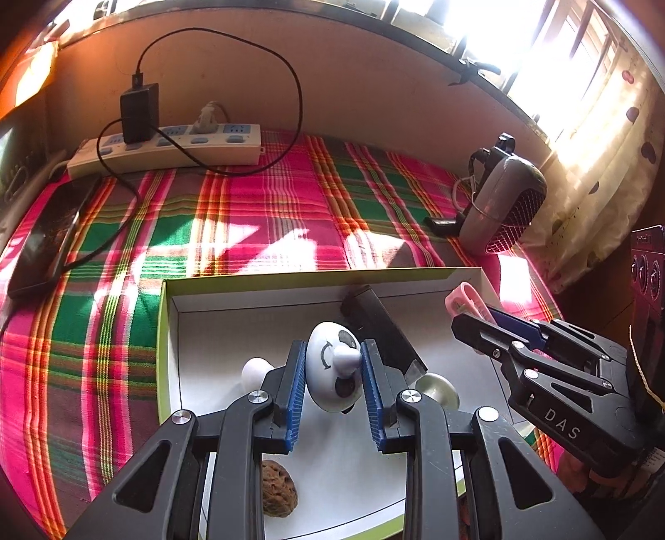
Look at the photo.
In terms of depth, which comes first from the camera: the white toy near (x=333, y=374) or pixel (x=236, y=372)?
The white toy near (x=333, y=374).
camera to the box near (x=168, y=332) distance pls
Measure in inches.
Approximately 4.4 in.
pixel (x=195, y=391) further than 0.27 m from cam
No.
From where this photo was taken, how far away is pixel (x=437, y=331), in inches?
Approximately 7.4 in.
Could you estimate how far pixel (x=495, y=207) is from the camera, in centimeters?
Approximately 21.8 cm.
